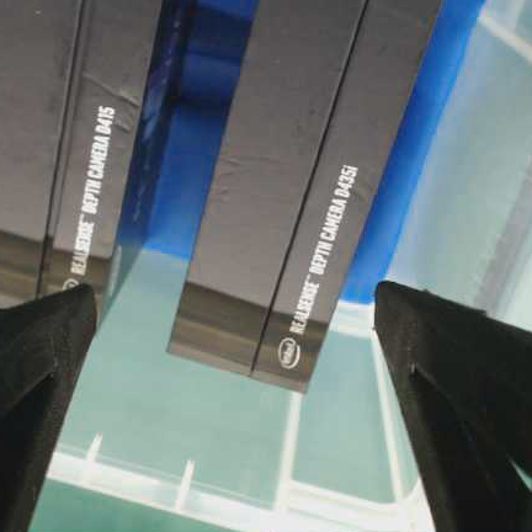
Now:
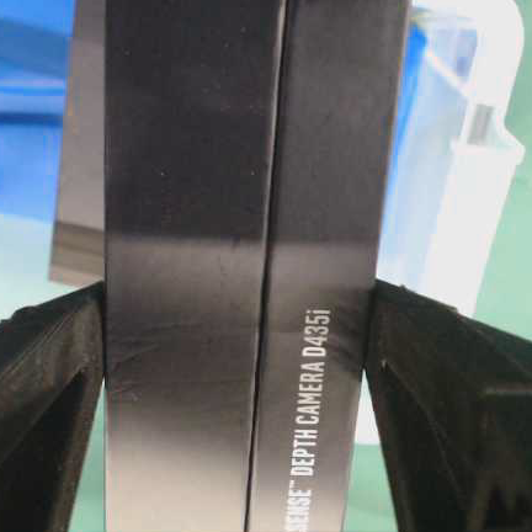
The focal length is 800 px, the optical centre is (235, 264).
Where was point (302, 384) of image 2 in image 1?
moved
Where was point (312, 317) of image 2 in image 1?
moved
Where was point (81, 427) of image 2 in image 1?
on the gripper
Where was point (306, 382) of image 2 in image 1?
moved
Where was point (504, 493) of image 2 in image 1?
on the gripper
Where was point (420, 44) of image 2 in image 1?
[475, 0]
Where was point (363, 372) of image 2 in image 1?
moved
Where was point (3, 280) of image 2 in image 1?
out of view
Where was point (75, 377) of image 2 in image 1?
on the gripper
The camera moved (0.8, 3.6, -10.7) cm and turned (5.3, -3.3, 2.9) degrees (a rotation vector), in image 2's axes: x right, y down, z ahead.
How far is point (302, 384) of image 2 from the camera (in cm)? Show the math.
Same point in image 1: it moved, so can't triangulate
Estimated depth ≈ 15.2 cm
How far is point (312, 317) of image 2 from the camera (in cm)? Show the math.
Same point in image 1: it moved, so can't triangulate
Estimated depth ≈ 14.6 cm
